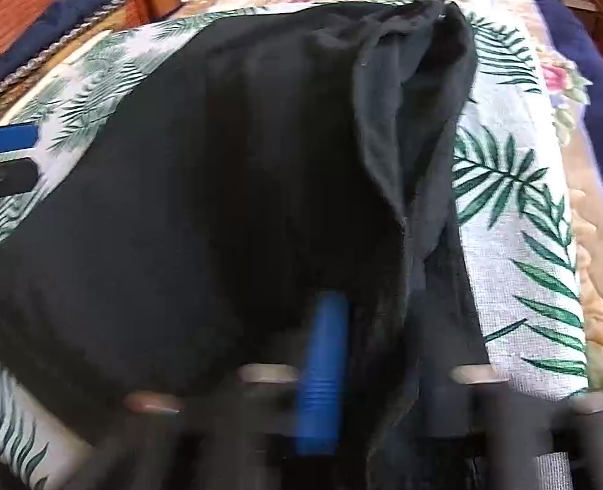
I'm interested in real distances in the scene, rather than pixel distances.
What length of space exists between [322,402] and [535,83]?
0.23 metres

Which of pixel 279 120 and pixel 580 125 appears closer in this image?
pixel 279 120

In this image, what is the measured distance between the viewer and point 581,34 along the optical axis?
0.85 metres

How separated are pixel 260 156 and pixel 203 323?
2.72 inches

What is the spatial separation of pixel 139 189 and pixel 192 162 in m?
0.03

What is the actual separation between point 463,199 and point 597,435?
0.12m

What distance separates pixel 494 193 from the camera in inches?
6.04

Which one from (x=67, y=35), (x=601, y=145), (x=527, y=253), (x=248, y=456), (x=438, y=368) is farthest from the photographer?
(x=601, y=145)

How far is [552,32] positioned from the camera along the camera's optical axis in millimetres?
871

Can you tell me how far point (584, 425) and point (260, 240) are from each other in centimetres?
12.1

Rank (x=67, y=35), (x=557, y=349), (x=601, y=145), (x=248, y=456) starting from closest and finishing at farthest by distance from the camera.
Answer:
(x=248, y=456)
(x=557, y=349)
(x=67, y=35)
(x=601, y=145)

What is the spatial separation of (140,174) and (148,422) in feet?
0.46

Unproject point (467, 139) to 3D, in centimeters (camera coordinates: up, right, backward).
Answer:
(5.0, 7.9, -17.5)

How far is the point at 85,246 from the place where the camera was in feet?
0.53

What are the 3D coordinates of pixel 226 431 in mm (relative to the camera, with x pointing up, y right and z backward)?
(-34, -15, -68)

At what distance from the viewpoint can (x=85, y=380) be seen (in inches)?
5.15

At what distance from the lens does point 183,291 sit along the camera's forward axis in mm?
150

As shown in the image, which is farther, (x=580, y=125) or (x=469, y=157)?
(x=580, y=125)

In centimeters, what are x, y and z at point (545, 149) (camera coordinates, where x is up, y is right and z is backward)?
(4.6, 11.7, -16.3)

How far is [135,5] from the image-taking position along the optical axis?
118.3cm

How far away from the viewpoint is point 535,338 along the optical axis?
4.47 inches

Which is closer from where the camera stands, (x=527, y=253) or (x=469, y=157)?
(x=527, y=253)

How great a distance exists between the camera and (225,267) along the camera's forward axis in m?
0.15
